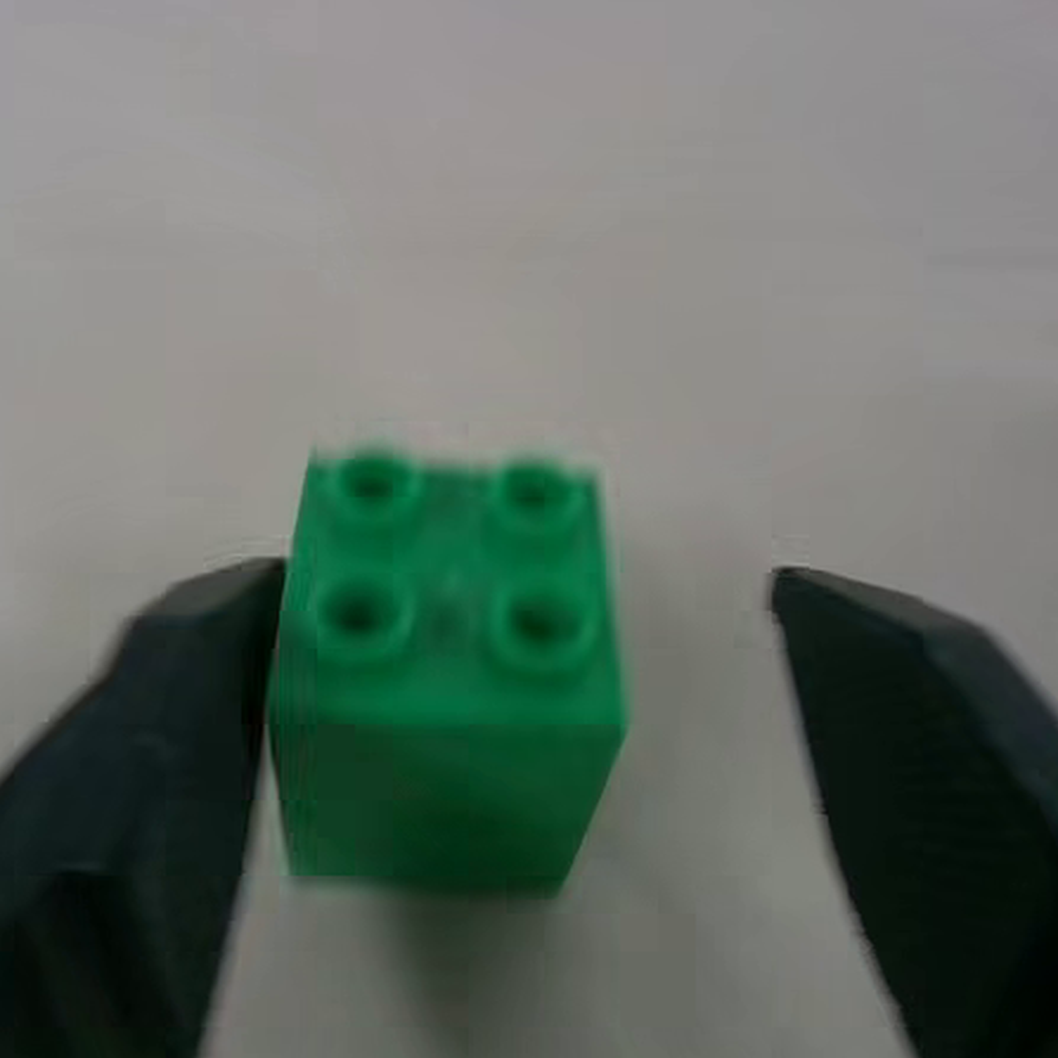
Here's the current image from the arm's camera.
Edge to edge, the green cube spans 1.3 inches.
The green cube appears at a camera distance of 3.4 inches.
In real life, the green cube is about 1.9 inches long.
